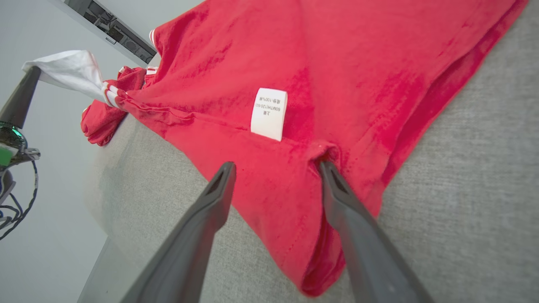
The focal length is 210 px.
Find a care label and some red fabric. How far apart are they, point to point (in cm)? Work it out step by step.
Care label: pixel (270, 101), depth ≈ 14.1 cm
Red fabric: pixel (102, 119), depth ≈ 41.2 cm
Gap across the image ≈ 34.1 cm
Depth gap = 41.2 - 14.1 = 27.1 cm
Straight-line distance = √(gap across the image² + depth gap²) = √(34.1² + 27.1²) = 43.6 cm
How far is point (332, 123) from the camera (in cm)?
12.7
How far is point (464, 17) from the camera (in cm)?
10.8
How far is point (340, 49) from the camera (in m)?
0.143
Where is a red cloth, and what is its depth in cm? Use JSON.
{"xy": [371, 61], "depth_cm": 12.9}
